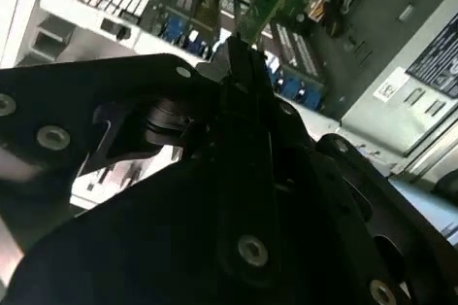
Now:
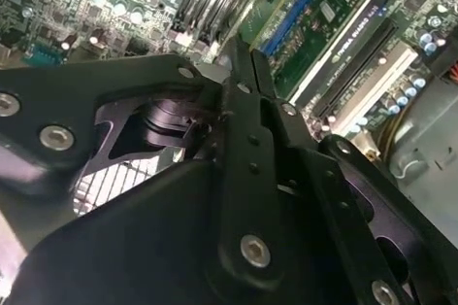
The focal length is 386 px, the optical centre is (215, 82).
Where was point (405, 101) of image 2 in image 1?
out of view
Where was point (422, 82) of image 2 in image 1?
out of view
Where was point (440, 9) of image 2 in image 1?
out of view
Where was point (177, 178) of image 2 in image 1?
on the gripper
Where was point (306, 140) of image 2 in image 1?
on the gripper
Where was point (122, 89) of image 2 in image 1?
on the gripper
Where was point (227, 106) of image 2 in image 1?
on the gripper
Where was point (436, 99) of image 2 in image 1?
out of view
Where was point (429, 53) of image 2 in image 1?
out of view
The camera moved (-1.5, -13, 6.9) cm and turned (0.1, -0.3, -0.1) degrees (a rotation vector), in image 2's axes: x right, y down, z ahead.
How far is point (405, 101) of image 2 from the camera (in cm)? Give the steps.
Same point in image 1: out of view, so can't triangulate
Estimated depth ≈ 28.9 cm
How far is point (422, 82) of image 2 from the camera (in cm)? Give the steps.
Same point in image 1: out of view, so can't triangulate
Estimated depth ≈ 28.0 cm
